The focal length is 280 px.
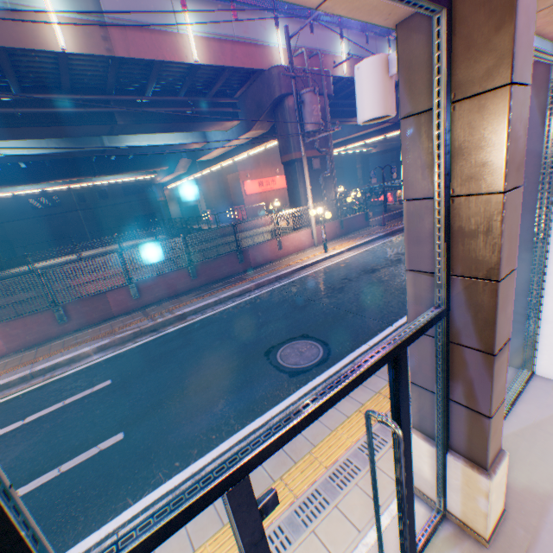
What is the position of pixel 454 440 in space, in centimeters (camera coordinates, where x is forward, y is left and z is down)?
(247, -159, 147)

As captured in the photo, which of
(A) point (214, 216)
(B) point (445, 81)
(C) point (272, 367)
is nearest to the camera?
(B) point (445, 81)

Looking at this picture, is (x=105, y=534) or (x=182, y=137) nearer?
(x=105, y=534)

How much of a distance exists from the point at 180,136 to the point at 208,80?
6973mm

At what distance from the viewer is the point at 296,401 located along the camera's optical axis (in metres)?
4.90

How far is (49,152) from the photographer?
16672 mm

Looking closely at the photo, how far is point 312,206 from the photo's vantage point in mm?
14383

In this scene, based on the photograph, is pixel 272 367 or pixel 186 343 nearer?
pixel 272 367

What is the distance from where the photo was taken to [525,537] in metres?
2.52

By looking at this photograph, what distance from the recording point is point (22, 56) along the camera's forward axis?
10172mm

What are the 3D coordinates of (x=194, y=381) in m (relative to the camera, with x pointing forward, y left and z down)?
(5.98, 1.77, 2.27)

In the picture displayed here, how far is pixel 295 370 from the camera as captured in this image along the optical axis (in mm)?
5727

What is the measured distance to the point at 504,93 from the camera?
1513mm

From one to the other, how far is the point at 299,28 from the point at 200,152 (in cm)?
1200

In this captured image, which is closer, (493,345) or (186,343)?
(493,345)

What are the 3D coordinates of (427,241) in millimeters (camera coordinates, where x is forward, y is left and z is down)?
(2105, -1148, -266)

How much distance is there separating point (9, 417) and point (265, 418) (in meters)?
5.75

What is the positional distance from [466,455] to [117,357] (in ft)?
26.5

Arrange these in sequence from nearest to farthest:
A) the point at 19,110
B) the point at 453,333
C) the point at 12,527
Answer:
the point at 12,527, the point at 453,333, the point at 19,110

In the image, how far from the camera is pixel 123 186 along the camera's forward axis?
4675 centimetres

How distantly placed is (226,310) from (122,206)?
1840 inches

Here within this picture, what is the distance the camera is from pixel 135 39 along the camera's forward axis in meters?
11.0

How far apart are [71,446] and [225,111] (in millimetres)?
17545
